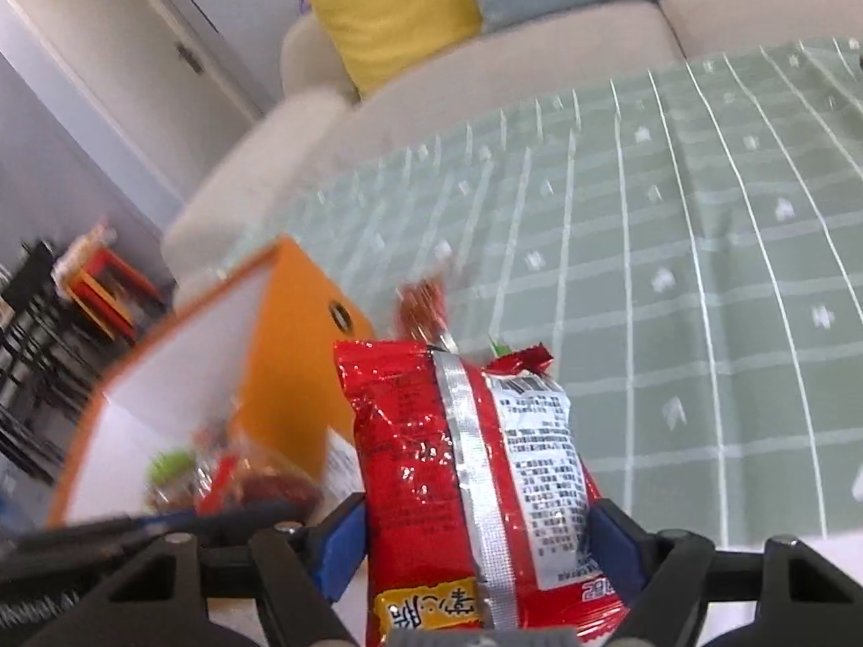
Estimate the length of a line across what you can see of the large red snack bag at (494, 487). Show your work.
True size ≈ 6.1 cm
Edge pixels: (367, 501), (589, 477)
Size in pixels = √((589 − 367)² + (501 − 477)²) = 223 px
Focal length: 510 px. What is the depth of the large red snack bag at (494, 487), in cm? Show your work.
Distance = focal length × true size / size in pixels = 510 × 6.1 / 223 = 14.0 cm
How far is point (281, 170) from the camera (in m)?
0.901
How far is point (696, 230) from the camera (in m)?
0.315
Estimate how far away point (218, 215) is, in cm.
83.8
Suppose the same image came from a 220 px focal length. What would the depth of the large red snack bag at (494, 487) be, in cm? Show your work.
Distance = focal length × true size / size in pixels = 220 × 6.1 / 223 = 6.0 cm
